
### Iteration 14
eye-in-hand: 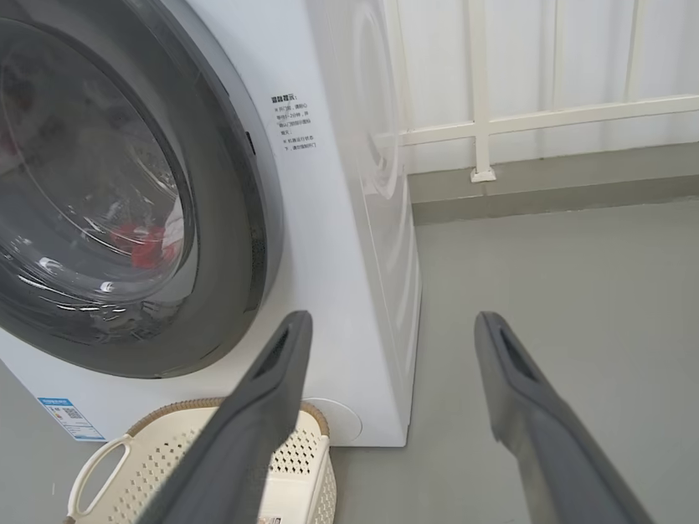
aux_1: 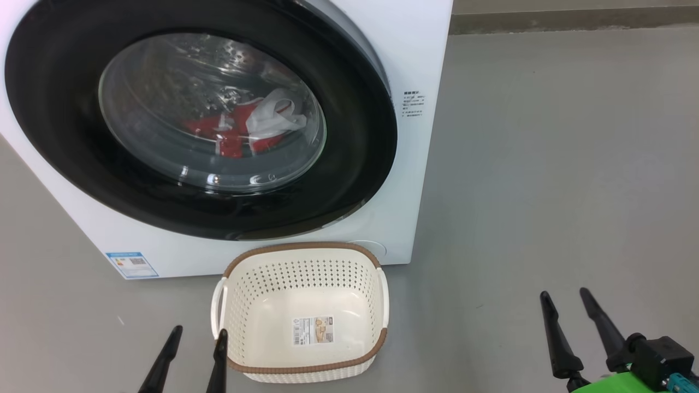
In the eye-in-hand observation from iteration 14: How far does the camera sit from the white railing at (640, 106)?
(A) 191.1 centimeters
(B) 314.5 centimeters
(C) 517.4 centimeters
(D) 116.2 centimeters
(D) 116.2 centimeters

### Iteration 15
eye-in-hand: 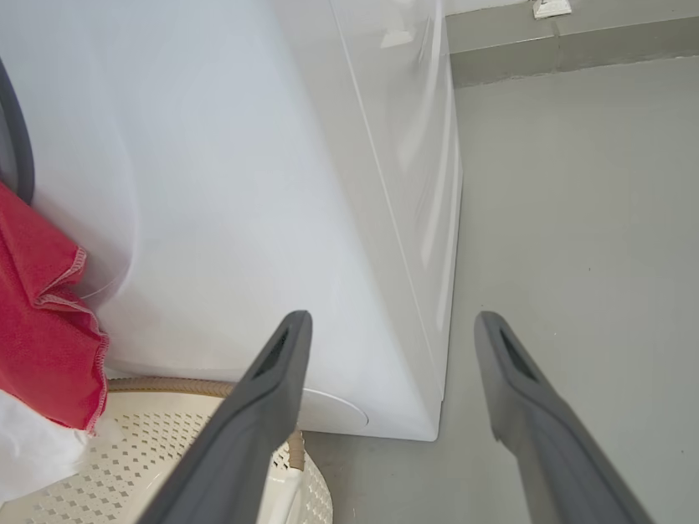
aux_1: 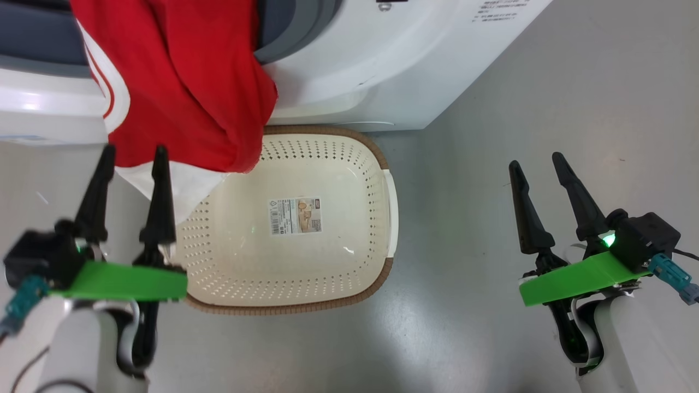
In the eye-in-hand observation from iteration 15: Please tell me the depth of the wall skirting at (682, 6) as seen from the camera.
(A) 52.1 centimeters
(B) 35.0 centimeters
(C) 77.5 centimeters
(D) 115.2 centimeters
(C) 77.5 centimeters
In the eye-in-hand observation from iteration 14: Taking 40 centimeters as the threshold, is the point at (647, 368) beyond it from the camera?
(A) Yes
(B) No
(A) Yes
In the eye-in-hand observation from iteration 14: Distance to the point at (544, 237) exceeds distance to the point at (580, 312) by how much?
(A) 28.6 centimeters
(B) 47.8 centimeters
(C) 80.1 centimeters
(A) 28.6 centimeters
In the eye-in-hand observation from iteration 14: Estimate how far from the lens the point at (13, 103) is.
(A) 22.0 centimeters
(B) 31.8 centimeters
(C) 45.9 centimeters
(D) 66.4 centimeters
(C) 45.9 centimeters
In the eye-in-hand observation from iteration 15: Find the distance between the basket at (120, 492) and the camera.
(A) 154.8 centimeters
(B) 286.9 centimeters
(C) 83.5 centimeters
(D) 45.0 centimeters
(D) 45.0 centimeters
